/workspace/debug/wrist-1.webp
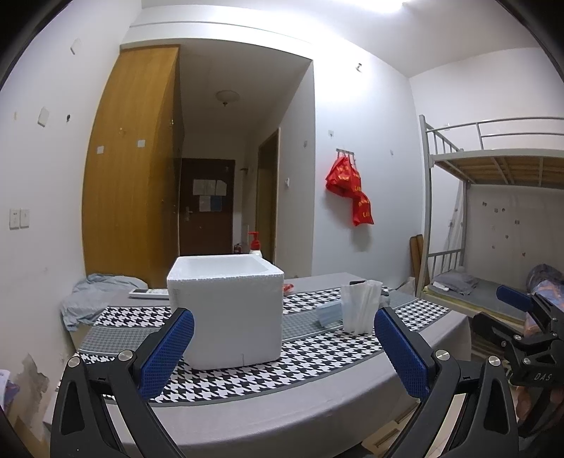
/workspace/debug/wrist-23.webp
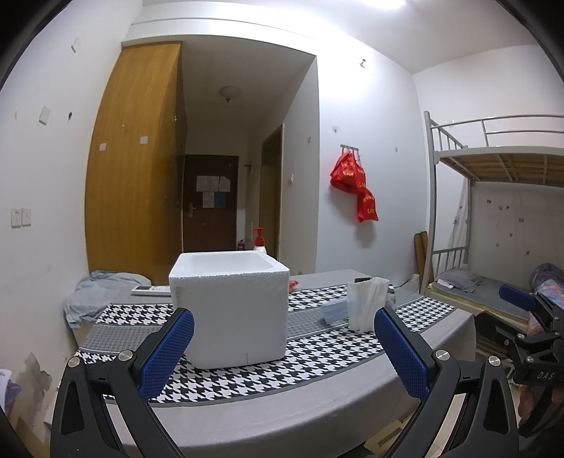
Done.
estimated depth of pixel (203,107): 2.644m.
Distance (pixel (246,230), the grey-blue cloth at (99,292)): 3.144m.
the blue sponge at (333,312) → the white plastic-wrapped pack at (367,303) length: 0.083m.
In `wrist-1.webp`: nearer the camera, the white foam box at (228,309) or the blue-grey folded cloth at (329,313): The white foam box.
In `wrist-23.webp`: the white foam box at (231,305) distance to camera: 0.291m.
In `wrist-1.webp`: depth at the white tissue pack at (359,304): 0.423m.
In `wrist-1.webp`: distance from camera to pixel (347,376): 0.295m.
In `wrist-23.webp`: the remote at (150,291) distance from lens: 0.554m.
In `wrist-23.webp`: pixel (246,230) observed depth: 4.021m.
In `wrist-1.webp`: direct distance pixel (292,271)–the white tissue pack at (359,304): 1.689m.
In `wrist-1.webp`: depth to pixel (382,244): 2.057m.
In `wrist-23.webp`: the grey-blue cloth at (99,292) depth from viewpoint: 0.961m.
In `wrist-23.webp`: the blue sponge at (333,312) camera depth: 0.462m.
